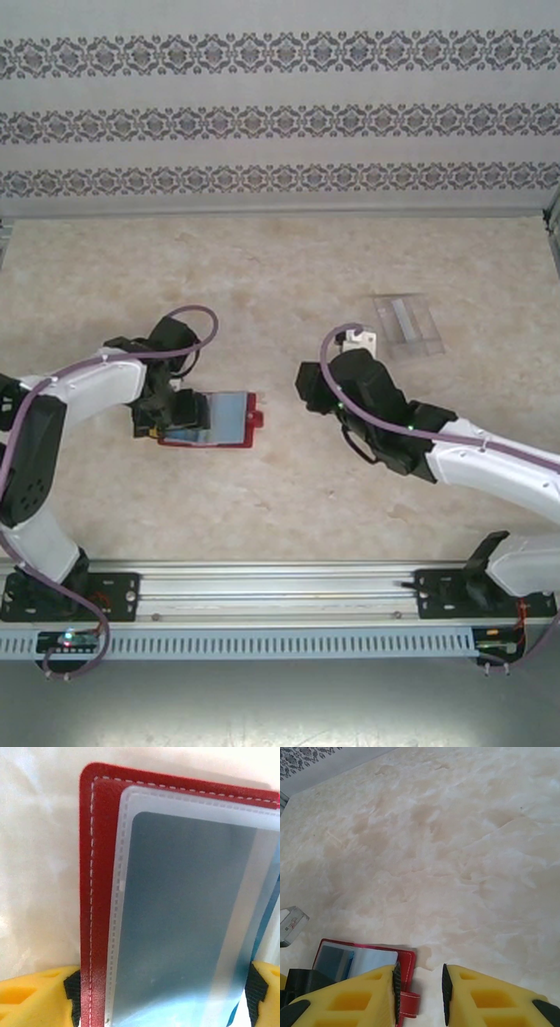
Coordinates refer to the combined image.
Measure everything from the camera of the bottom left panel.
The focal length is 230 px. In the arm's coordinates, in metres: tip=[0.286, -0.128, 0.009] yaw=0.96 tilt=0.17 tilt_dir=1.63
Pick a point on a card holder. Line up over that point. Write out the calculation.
Card holder: at (98, 863)
Spot straight below the gripper: (164, 972)
Gap right in the picture ≈ -0.021 m
Gap up in the picture ≈ 0.048 m
Picture right, in the arm's axes = (cos(yaw), sin(yaw)) = (cos(0.96), sin(0.96)) = (0.574, 0.819)
Picture up, in the arm's axes = (-sin(yaw), cos(yaw)) = (-0.819, 0.574)
Move = gap right × picture right + gap up × picture up = -0.021 × (0.574, 0.819) + 0.048 × (-0.819, 0.574) = (-0.051, 0.010) m
Goal = tip + move = (0.286, -0.128) + (-0.051, 0.010) = (0.235, -0.118) m
Distance to move = √((-0.051)² + 0.010²) = 0.052 m
Lined up before the move (within 0.02 m)? 0.052 ≥ 0.02, so no
